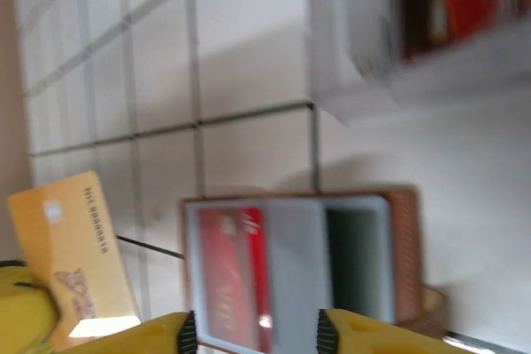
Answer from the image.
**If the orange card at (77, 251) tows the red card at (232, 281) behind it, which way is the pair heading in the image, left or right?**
Left.

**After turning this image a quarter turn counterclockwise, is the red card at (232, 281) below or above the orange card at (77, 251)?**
Above.

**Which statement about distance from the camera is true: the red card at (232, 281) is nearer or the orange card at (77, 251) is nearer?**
The orange card is nearer.

